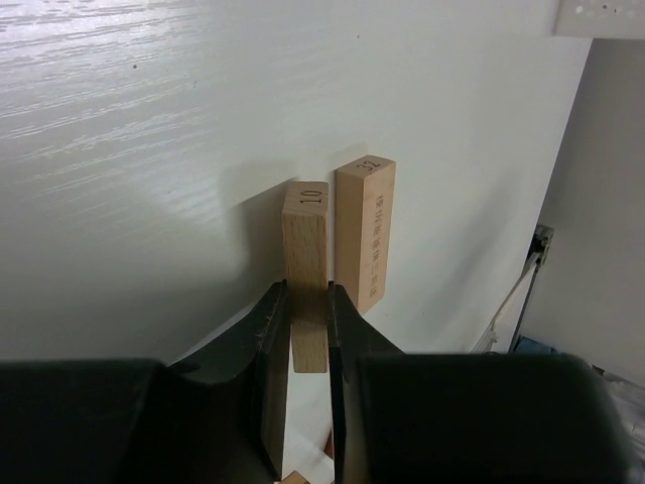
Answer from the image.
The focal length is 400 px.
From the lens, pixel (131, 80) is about 89 mm away.
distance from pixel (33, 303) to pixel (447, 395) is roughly 94 mm
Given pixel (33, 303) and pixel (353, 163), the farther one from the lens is pixel (353, 163).
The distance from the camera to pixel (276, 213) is 142 mm.
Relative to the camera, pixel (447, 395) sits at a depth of 32 mm.
